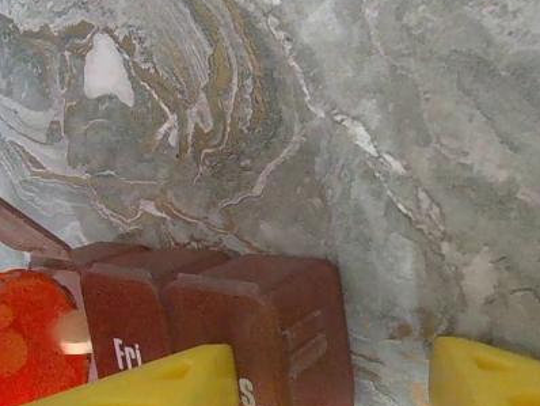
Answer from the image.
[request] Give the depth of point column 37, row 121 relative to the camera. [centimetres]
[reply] around 16.8cm
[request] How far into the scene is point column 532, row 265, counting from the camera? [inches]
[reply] around 3.1in
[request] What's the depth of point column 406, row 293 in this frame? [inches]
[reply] around 3.8in
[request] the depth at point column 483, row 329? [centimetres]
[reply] around 8.8cm
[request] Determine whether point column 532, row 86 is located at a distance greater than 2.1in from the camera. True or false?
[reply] true
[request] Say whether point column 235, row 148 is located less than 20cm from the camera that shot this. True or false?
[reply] true
